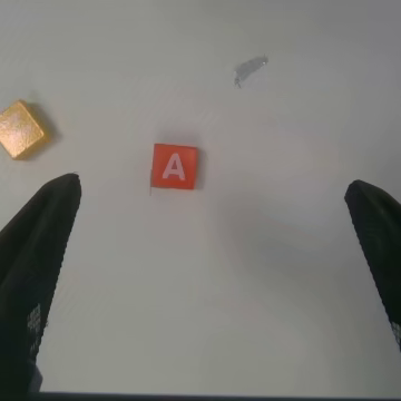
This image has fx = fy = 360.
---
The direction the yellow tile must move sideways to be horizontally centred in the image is right.
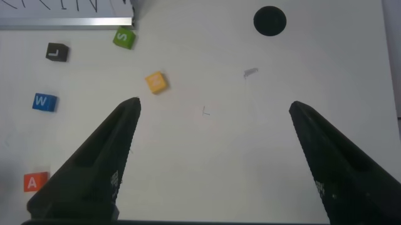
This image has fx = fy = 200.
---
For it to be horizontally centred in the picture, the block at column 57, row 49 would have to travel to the right.
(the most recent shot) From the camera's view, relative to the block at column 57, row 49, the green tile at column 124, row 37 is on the right.
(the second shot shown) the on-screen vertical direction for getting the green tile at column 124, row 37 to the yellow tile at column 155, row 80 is down
